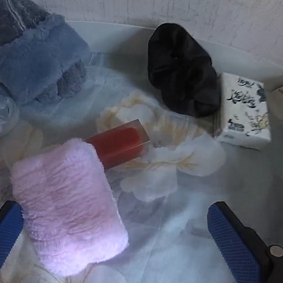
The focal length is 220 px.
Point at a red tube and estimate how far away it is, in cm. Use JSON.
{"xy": [121, 143], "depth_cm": 14.6}
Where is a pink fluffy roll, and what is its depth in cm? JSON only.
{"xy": [71, 204], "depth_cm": 10.0}
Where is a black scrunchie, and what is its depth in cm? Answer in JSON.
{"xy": [181, 79], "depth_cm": 14.8}
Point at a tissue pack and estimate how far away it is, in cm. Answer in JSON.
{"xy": [244, 111], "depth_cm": 14.7}
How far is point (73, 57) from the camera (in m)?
0.173
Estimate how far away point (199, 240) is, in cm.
12.5
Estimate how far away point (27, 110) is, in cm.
18.4
